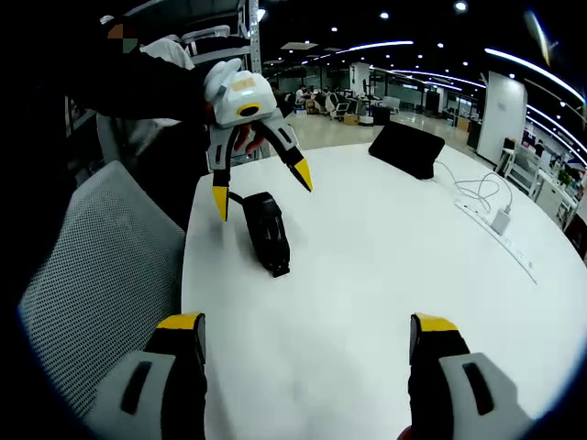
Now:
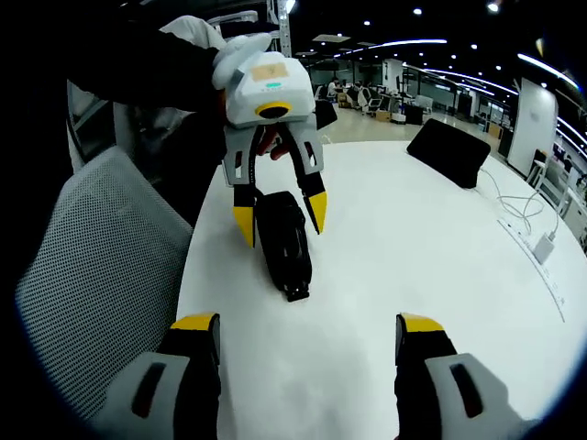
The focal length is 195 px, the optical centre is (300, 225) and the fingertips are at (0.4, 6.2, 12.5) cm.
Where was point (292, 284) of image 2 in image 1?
[275, 262]
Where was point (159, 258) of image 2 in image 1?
[155, 262]
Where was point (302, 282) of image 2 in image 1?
[282, 260]
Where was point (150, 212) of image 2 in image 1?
[149, 221]
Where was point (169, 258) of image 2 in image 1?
[165, 261]
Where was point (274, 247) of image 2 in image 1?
[259, 232]
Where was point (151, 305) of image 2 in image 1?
[148, 307]
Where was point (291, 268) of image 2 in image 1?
[273, 249]
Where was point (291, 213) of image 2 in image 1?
[270, 206]
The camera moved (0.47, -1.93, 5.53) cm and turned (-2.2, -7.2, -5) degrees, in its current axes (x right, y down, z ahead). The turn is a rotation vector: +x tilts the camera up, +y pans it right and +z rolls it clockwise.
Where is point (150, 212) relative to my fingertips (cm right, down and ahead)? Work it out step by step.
Same point in image 1: (149, 221)
Lens distortion: too large to triangulate
Depth ≈ 23.3 cm
Right of the camera ≈ -22.9 cm
Down from the camera ≈ -2.0 cm
Offset = (right, down, depth) - fingertips = (-22.9, -2.0, 23.3) - (0.4, 6.2, 12.5) = (-23.3, -8.2, 10.8) cm
Between the fingers? no
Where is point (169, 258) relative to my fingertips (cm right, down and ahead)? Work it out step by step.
Same point in image 1: (165, 261)
Lens distortion: too large to triangulate
Depth ≈ 23.9 cm
Right of the camera ≈ -19.5 cm
Down from the camera ≈ 4.9 cm
Offset = (right, down, depth) - fingertips = (-19.5, 4.9, 23.9) - (0.4, 6.2, 12.5) = (-19.9, -1.3, 11.4) cm
Between the fingers? no
